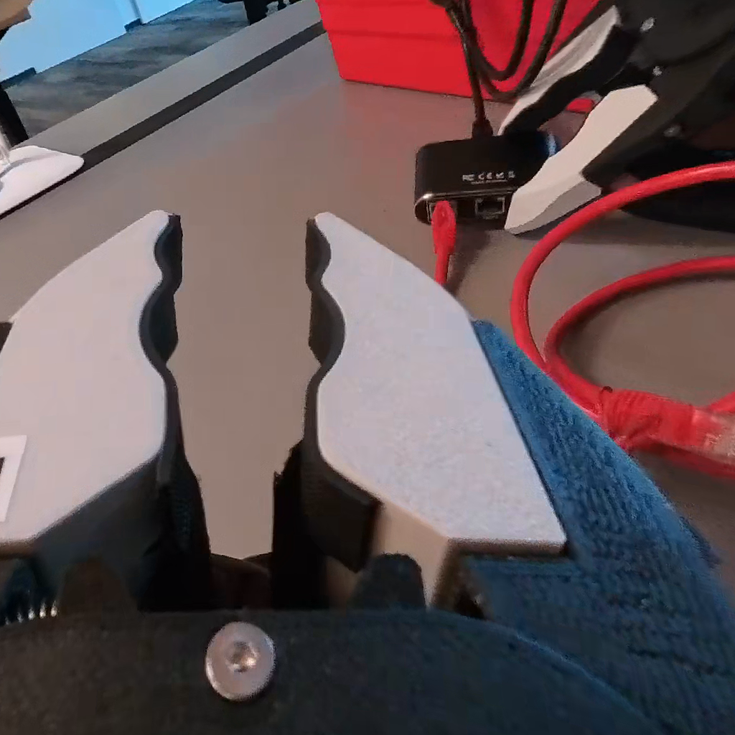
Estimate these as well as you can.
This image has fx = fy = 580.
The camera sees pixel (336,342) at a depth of 4 inches.
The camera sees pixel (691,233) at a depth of 12 inches.
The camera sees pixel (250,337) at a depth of 12 inches.
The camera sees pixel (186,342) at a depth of 12 inches.
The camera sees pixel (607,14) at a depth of 11 inches.
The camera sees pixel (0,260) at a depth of 15 inches.
